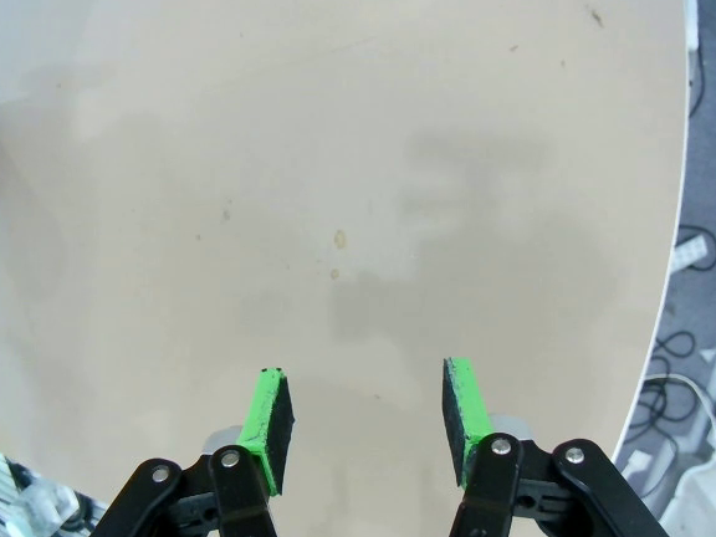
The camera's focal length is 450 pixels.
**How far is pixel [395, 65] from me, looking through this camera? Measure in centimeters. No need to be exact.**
about 26 cm

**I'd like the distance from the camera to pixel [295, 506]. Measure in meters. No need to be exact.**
about 0.33 m

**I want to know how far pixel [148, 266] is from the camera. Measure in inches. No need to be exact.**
about 12 in

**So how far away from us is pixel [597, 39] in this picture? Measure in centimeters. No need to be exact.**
about 24 cm

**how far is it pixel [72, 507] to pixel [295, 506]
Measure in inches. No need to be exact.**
about 19 in

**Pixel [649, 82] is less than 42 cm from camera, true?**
yes

